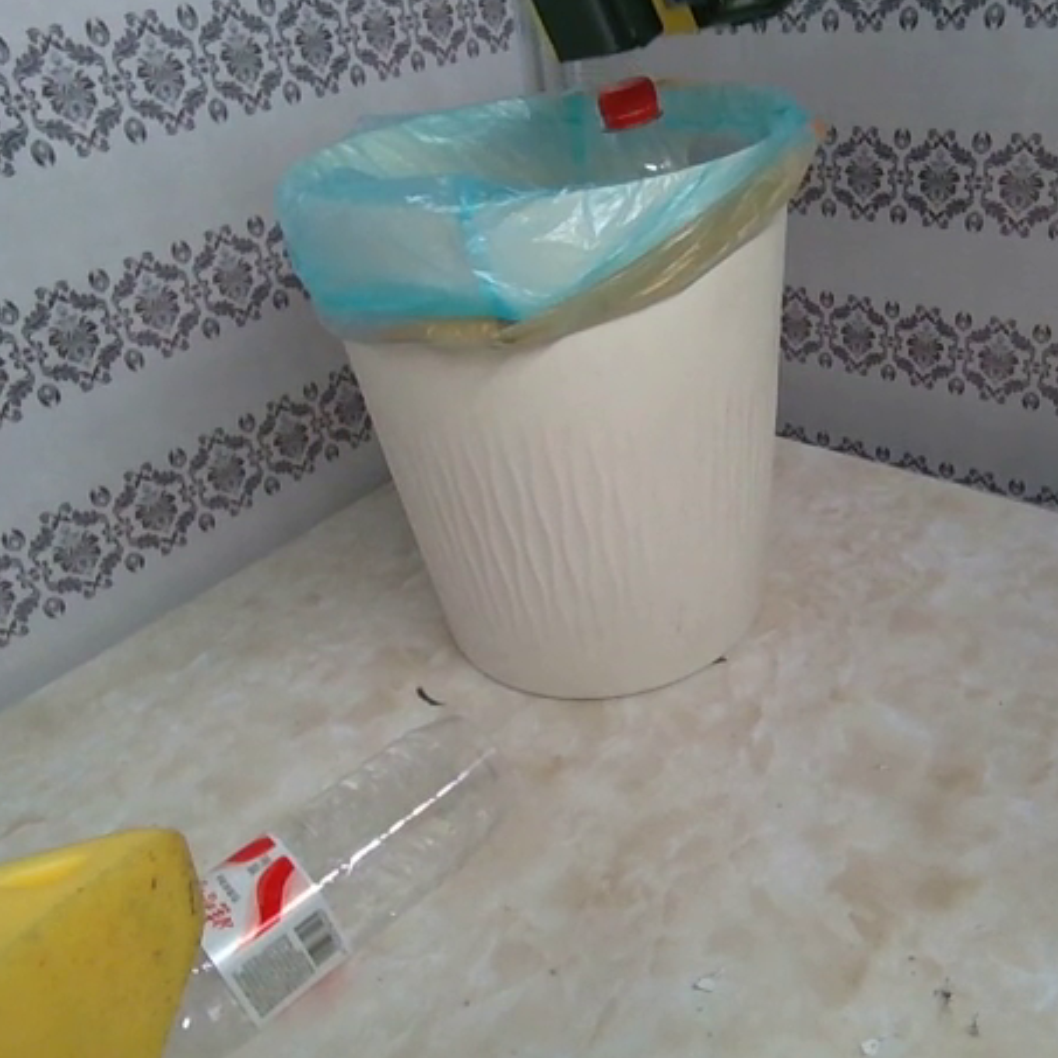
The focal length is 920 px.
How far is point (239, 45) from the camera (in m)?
0.619
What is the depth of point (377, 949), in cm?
43.5
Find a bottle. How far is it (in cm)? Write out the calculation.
Pixel: (344, 865)
Opposite edges: (268, 832), (360, 944)
Size in pixels = √((360 - 268)² + (944 - 832)²) = 145 px
True size ≈ 6.7 cm
Distance from the camera = focal length · true size / size in pixels = 920 · 6.7 / 145 = 42.5 cm
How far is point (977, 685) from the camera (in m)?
0.533
